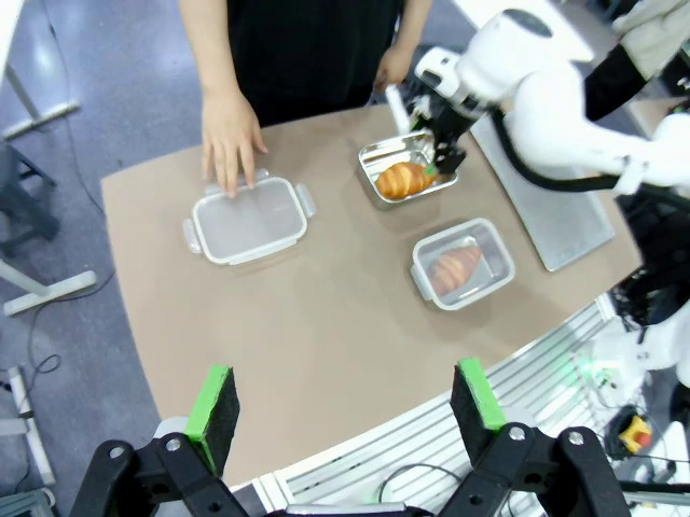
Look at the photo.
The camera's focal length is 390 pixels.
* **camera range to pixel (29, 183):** 139.4 cm.
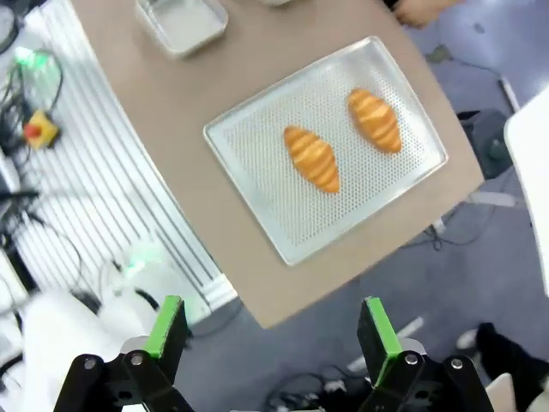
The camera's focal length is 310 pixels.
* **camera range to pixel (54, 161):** 66.1 cm.
